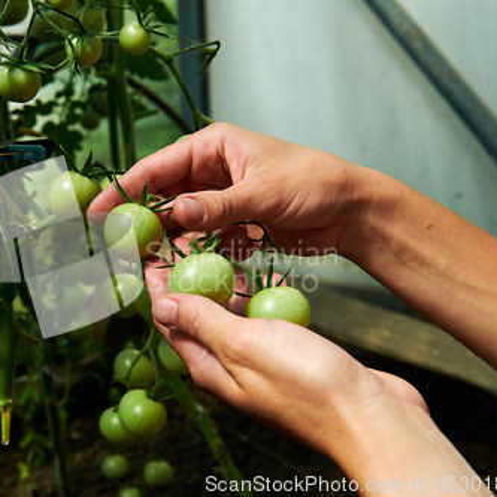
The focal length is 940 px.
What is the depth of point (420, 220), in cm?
77.0
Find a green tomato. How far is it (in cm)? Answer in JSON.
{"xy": [279, 305], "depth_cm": 60.8}
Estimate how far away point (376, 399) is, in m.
0.58
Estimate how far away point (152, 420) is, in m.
0.71
